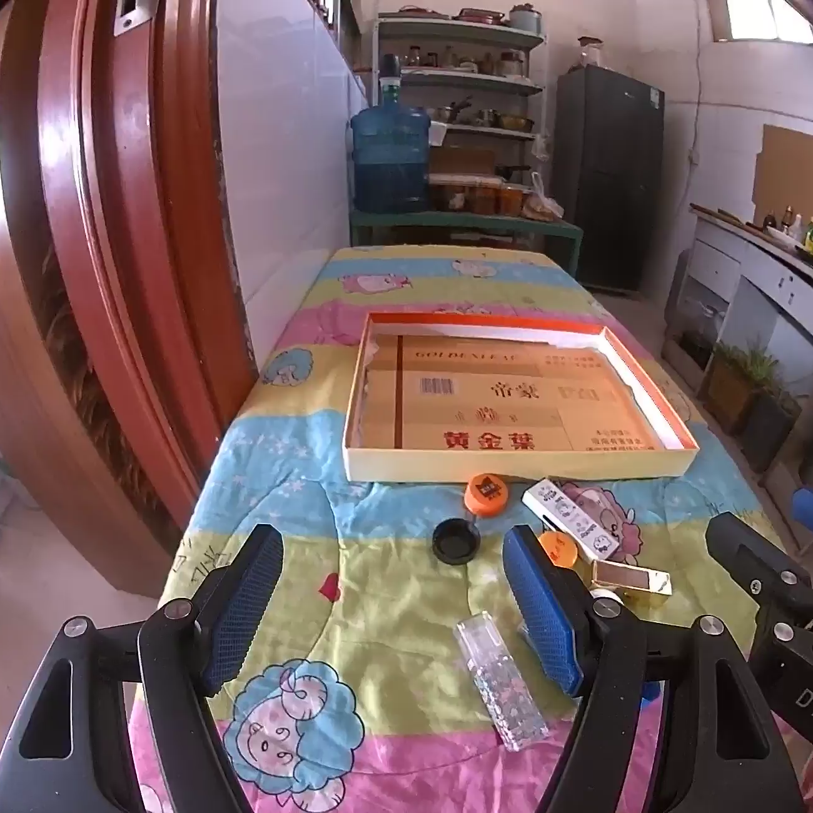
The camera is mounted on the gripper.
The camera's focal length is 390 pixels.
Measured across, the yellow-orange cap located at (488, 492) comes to 3.1 cm.
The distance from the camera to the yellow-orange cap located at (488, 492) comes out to 25.8 cm.
